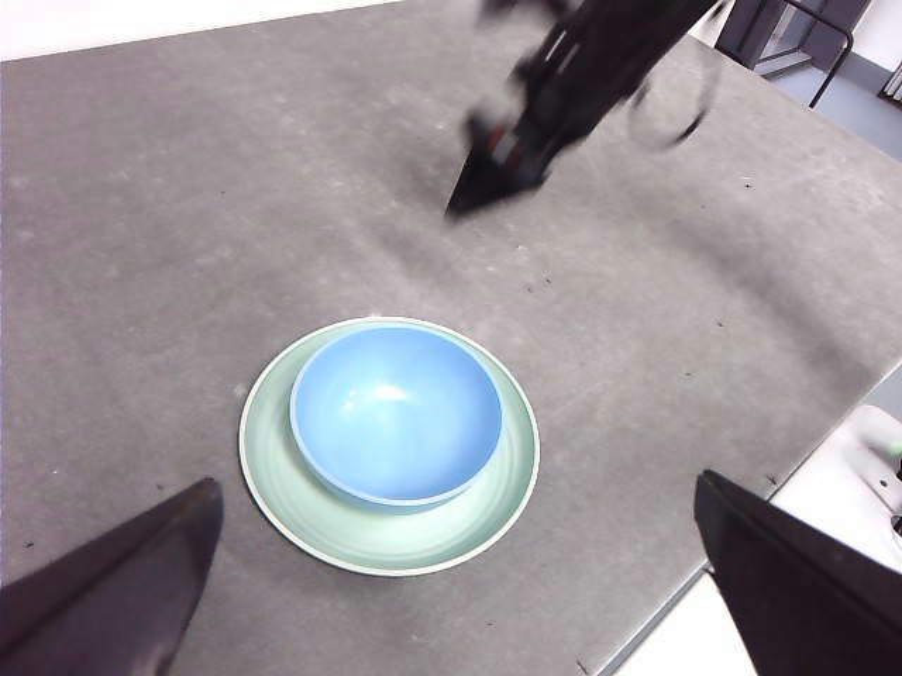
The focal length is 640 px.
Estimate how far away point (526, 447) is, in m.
0.460
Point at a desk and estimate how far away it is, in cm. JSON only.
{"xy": [168, 240], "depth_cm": 53.9}
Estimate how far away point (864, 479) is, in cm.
51.5
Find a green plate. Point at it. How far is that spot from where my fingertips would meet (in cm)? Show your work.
Where the fingertips would meet: pixel (466, 492), depth ≈ 12.3 cm
Green plate: pixel (515, 454), depth ≈ 45.6 cm
Ahead = object depth - fingertip depth = 45.6 - 12.3 = 33.3 cm
Right of the fingertips ≈ 3.7 cm
Down from the fingertips ≈ 5.3 cm
Straight-line distance = √(ahead² + right² + down²) = √(33.3² + 3.7² + 5.3²) = 33.9 cm
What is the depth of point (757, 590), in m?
0.099
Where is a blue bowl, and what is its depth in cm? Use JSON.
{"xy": [398, 413], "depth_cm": 46.3}
